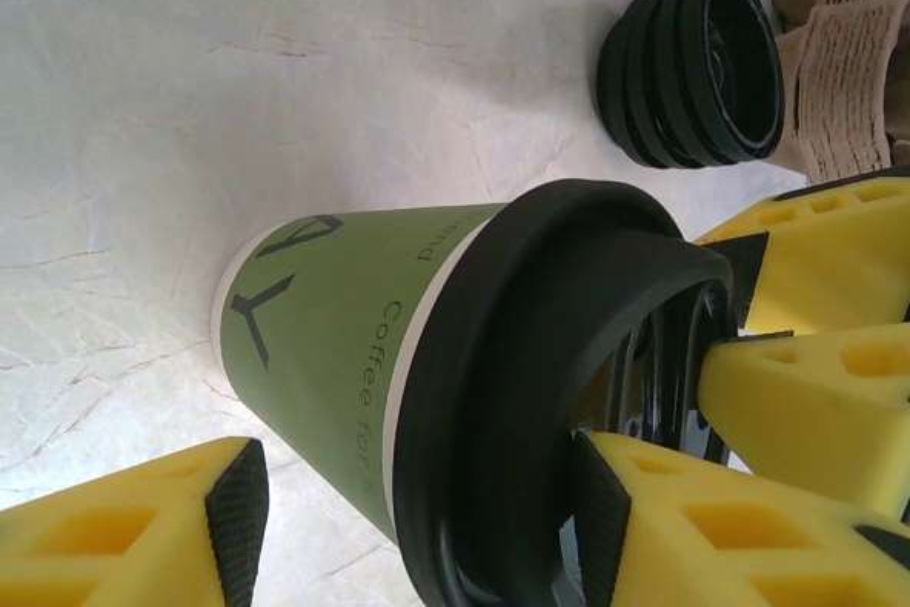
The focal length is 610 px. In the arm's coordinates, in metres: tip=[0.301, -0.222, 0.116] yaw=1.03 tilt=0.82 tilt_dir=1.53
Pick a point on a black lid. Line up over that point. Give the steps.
Black lid: pixel (526, 377)
Where the gripper would land: (414, 468)
Offset right in the picture ≈ 0.008 m
Offset up in the picture ≈ 0.016 m
Picture right, in the arm's axes = (cos(yaw), sin(yaw)) = (cos(1.03), sin(1.03)) = (0.515, 0.857)
Picture up, in the arm's axes = (-sin(yaw), cos(yaw)) = (-0.857, 0.515)
Move = offset right × picture right + offset up × picture up = 0.008 × (0.515, 0.857) + 0.016 × (-0.857, 0.515) = (-0.010, 0.015) m
Goal = tip + move = (0.301, -0.222) + (-0.010, 0.015) = (0.291, -0.207) m
Length of the move = √((-0.010)² + 0.015²) = 0.018 m
Lined up before the move (within 0.02 m)? 0.018 < 0.02, so yes
